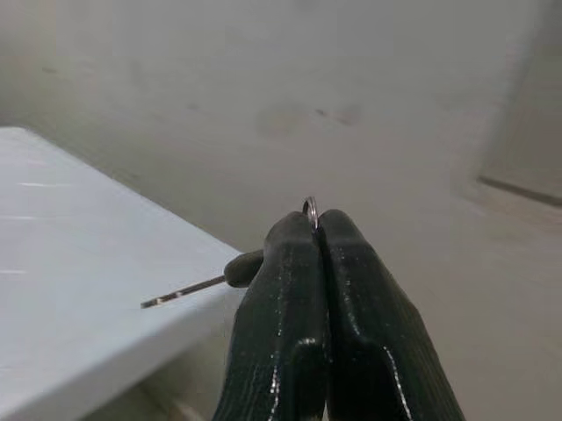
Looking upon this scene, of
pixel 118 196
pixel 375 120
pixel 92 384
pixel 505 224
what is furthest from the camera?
pixel 118 196

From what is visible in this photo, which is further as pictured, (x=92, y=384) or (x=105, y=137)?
(x=105, y=137)

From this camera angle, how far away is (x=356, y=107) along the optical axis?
405 millimetres

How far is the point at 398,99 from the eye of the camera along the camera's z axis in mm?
374

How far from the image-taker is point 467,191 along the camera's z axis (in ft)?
1.145

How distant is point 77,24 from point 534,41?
35.15 inches

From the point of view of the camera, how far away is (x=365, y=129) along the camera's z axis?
0.404 metres

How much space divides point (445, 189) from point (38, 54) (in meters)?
1.007

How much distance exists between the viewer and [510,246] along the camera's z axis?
0.336 m

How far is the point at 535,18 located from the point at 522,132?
88 mm

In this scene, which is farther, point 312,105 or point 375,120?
point 312,105

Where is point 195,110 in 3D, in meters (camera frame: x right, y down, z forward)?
(-0.140, -0.155, 0.590)

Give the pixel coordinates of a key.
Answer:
[189,292]

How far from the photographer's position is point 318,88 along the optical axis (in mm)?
429

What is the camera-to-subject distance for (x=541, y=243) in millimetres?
319

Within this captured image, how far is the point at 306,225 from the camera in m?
0.087

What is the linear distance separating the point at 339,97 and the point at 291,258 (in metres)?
0.376

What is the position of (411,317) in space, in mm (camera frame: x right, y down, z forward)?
(23, 20, 63)
